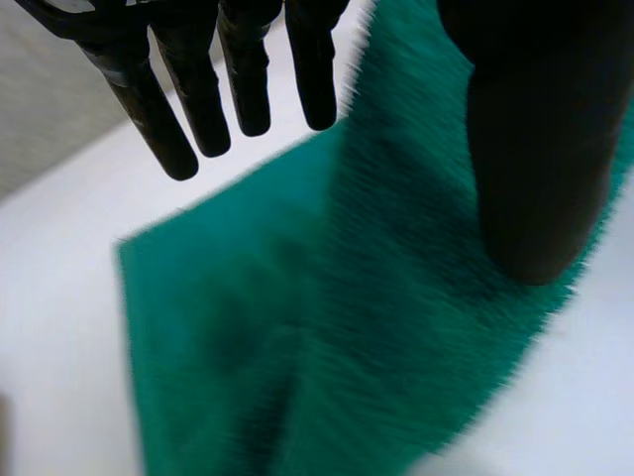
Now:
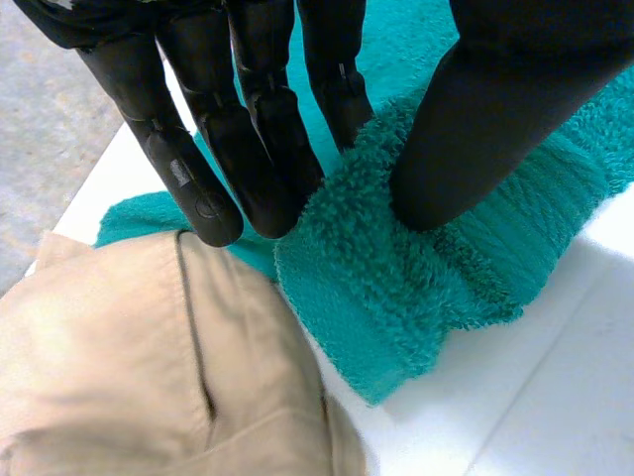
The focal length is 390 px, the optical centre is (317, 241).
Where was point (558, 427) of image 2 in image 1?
out of view
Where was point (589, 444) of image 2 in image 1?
out of view
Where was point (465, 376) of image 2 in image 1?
out of view
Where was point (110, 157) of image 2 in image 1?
out of view
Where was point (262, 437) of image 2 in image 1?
out of view
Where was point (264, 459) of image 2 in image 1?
out of view
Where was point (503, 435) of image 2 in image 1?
out of view
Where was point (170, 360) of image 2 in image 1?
out of view
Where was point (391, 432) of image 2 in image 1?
out of view
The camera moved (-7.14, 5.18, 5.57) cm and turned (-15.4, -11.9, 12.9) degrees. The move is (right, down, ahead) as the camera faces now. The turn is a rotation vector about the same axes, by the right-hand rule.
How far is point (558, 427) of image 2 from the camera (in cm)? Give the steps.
In image 1: out of view, so can't triangulate
Estimated depth ≈ 11.0 cm
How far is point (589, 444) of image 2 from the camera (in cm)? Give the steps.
In image 1: out of view, so can't triangulate
Estimated depth ≈ 10.5 cm
